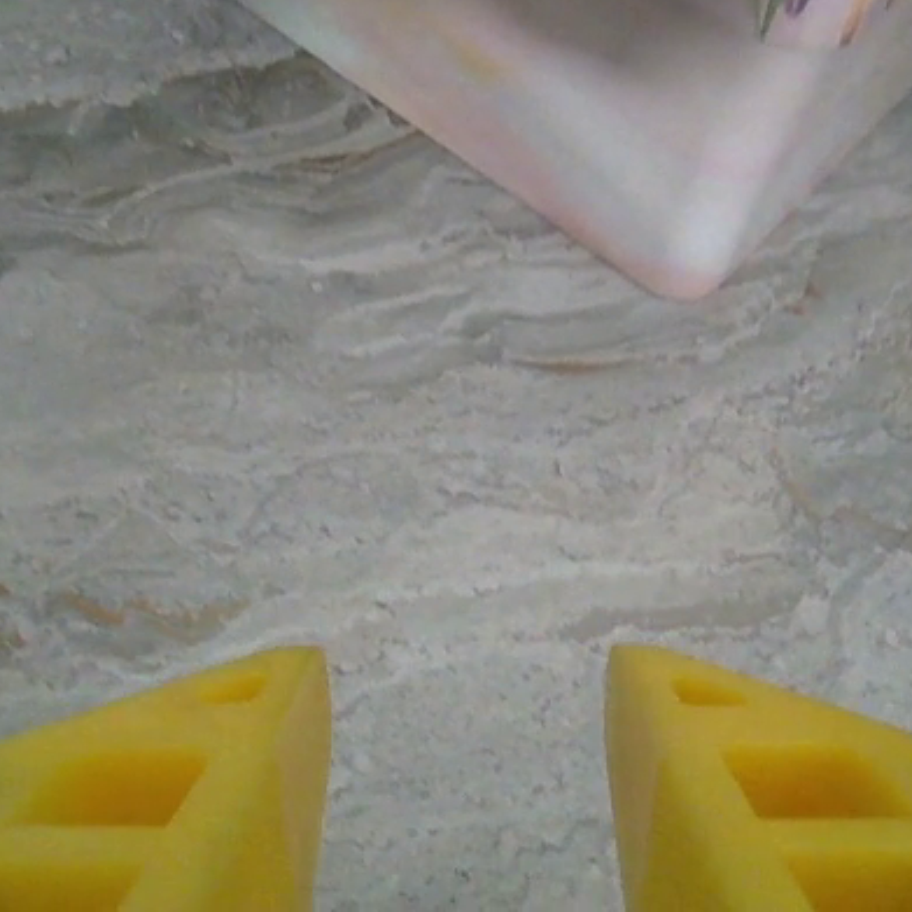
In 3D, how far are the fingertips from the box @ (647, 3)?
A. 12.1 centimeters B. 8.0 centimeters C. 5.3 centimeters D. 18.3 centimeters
A.
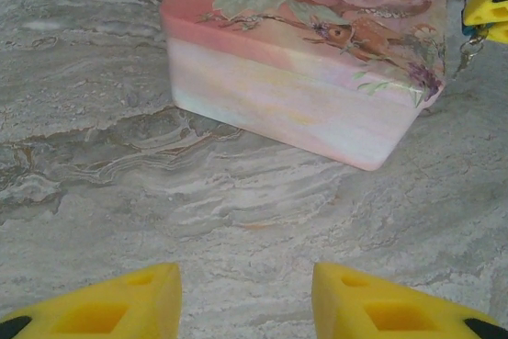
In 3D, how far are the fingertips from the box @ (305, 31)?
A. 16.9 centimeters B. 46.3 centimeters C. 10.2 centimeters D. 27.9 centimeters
A.
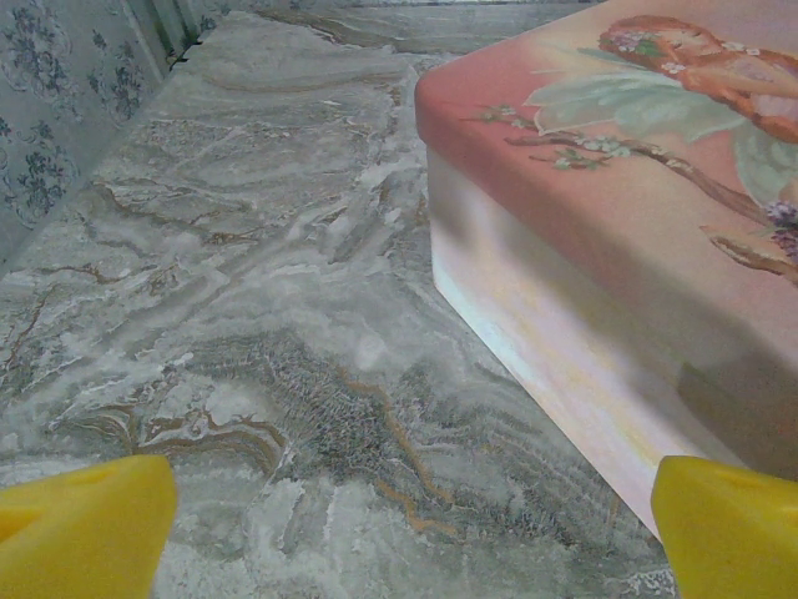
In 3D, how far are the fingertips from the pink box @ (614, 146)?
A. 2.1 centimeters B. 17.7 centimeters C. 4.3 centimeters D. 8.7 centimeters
D.
